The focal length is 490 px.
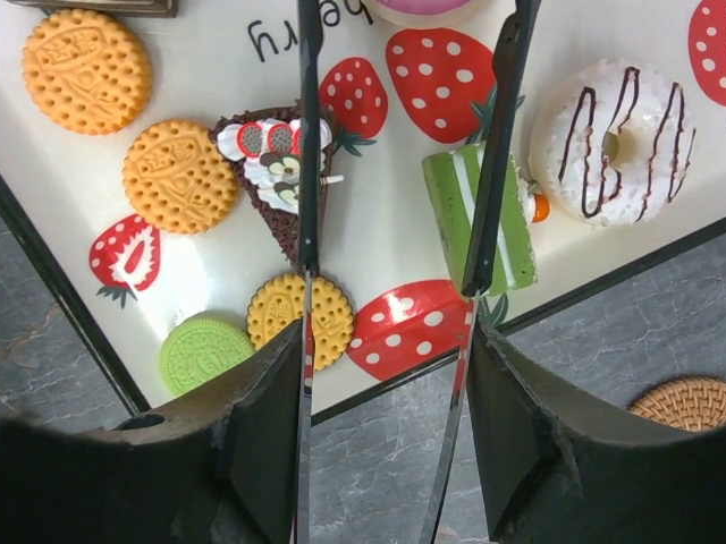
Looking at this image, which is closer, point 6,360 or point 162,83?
point 162,83

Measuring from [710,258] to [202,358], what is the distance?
254mm

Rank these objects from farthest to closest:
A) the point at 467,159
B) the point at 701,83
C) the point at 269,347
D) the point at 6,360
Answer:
1. the point at 6,360
2. the point at 701,83
3. the point at 467,159
4. the point at 269,347

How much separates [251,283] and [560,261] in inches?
5.73

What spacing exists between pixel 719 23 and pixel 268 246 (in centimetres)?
22.7

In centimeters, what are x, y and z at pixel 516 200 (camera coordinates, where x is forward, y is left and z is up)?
(20.4, -6.5, 3.1)

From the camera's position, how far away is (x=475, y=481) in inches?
10.16

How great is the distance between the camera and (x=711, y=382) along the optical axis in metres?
0.24

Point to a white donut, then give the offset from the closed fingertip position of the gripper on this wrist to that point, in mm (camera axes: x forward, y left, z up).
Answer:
[608,142], offset (47, -94, 71)

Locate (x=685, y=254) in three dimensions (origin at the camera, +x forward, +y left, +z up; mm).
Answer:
(235, -162, 9)

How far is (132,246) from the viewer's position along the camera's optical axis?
22.8cm

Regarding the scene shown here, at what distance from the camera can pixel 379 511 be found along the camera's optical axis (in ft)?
0.86

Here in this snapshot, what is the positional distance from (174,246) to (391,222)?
10.0 cm

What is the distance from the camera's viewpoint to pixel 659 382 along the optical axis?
0.25 m

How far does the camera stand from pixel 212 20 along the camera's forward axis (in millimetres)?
208

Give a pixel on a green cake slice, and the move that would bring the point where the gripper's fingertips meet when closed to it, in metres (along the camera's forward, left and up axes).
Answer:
(455, 215), offset (0.051, -0.030, 0.040)

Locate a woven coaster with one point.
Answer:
(697,402)

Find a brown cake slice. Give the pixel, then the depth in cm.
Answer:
(268,170), 18.7 cm

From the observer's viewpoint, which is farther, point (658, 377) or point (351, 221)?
point (658, 377)

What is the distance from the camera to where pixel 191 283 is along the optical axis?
231 millimetres

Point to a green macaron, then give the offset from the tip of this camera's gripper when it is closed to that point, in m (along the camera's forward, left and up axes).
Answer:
(205, 353), offset (0.081, 0.080, -0.020)

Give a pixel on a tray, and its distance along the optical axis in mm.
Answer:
[381, 204], 226 mm

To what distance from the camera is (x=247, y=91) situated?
0.705ft
